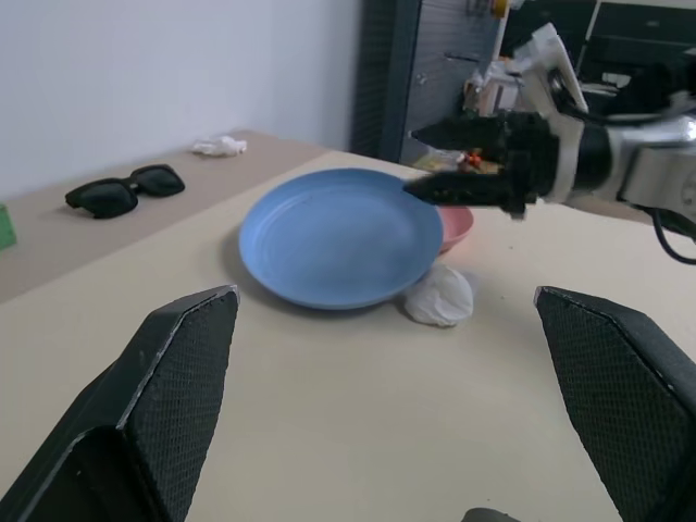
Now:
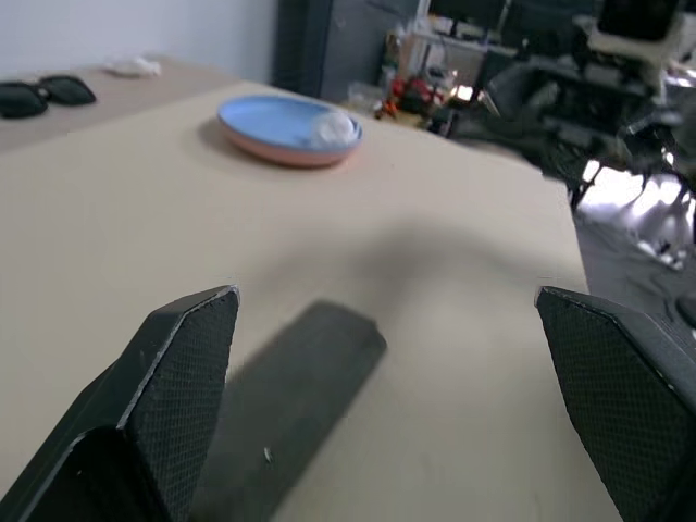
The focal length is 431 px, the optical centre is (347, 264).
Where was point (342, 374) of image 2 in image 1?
out of view
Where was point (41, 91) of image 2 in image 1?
[132, 186]
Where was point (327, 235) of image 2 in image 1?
[455, 358]
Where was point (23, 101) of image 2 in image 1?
[115, 199]
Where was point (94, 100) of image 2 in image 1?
[182, 188]
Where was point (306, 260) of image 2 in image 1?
[436, 402]
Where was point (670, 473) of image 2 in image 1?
on the gripper
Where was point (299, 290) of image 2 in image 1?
[437, 458]
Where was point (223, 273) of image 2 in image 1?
[336, 431]
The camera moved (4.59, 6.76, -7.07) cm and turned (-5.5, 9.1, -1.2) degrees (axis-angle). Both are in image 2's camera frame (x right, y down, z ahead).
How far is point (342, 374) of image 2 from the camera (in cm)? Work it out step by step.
In image 1: out of view, so can't triangulate
Depth by eye ≈ 27.1 cm
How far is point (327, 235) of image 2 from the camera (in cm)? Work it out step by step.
In image 1: (455, 358)
Lens distortion: small
Corrected for the turn = (455, 358) rotated by (5.5, -9.1, 1.2) degrees = (382, 315)
Shift in y = 315 − 235 = 80 px
Pixels from centre = 315 − 264 = 51 px
Depth = (focal length × move down − pixels from centre × move ahead) / shift = (431 × 6.76 − 51 × (-7.07)) / 80 = (2913.56 − (-360.57)) / 80 = 3274.13 / 80 = 40.9 cm
